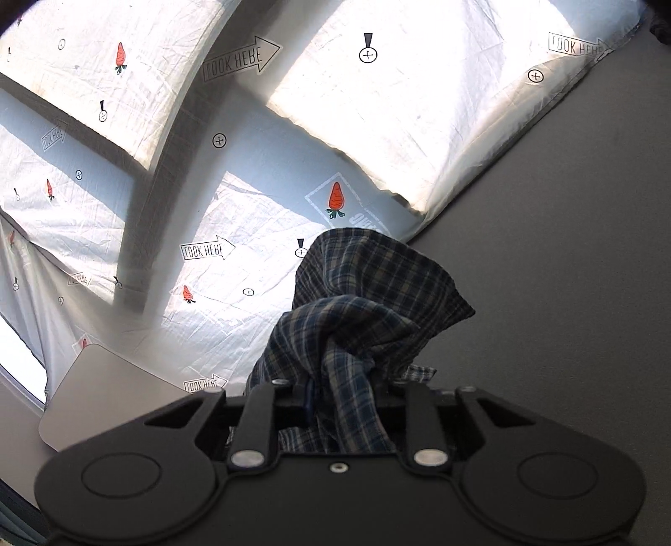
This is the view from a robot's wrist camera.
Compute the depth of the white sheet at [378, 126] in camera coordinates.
That's 46.3 cm.
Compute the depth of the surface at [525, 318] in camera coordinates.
That's 27.0 cm.
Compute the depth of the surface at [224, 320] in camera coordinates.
That's 81.3 cm.
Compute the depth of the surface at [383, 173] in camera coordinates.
That's 51.9 cm.
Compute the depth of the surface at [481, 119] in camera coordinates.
That's 44.1 cm.
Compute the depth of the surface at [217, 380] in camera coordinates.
That's 91.4 cm.
